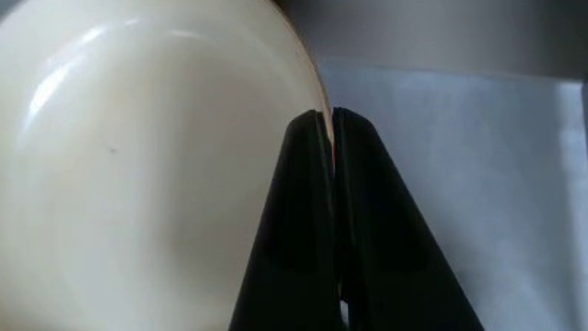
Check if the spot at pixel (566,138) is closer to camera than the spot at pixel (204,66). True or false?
False.
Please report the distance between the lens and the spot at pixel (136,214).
About 177 mm.
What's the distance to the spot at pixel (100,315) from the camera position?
About 171 mm.
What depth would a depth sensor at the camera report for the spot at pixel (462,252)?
About 717 mm.
